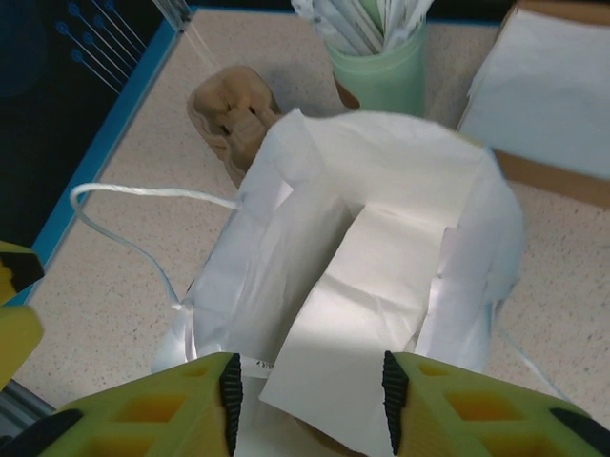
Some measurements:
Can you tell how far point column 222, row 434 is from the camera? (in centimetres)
Roughly 7.8 cm.
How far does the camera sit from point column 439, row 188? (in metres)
Roughly 0.257 m.
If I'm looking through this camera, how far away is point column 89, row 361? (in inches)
Roughly 20.1 in.
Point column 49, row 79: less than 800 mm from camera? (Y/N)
Y.
